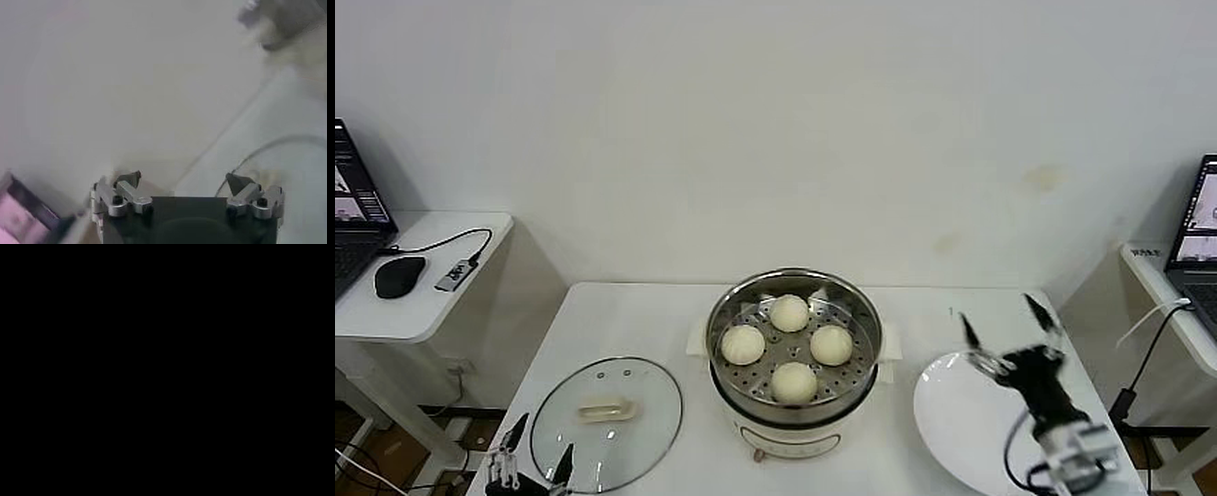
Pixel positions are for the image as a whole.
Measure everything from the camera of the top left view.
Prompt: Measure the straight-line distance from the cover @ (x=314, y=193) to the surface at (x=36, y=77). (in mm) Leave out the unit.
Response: 765

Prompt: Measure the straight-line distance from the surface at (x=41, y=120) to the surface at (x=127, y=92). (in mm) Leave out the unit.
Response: 291

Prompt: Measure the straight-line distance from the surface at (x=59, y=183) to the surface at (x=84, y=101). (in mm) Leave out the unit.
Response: 301

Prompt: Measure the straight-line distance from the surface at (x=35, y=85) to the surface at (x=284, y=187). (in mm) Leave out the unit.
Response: 730

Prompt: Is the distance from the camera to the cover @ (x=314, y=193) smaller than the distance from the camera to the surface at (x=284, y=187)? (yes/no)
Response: Yes

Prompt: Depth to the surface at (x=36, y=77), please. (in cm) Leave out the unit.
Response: 69.7

